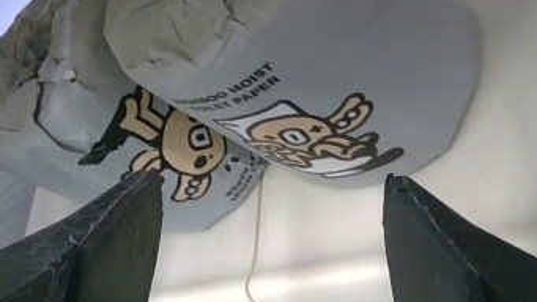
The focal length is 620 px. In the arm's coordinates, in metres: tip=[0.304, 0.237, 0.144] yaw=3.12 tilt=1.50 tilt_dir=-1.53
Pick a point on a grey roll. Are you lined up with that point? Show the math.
Grey roll: at (279, 7)
Spot straight below the gripper: (268, 194)
Offset right in the image ≈ 0.008 m
Offset up in the image ≈ 0.054 m
Image right, in the arm's axes = (cos(yaw), sin(yaw)) = (cos(3.12), sin(3.12)) = (-1.000, 0.022)
Image up, in the arm's axes = (-sin(yaw), cos(yaw)) = (-0.022, -1.000)
Move = offset right * image right + offset up * image up = 0.008 * (-1.000, 0.022) + 0.054 * (-0.022, -1.000) = (-0.009, -0.054) m
Target = tip + move = (0.304, 0.237) + (-0.009, -0.054) = (0.295, 0.183) m
Distance to move = sqrt((-0.009)^2 + (-0.054)^2) = 0.055 m
Lined up (within 0.02 m)? 0.055 >= 0.02, so no
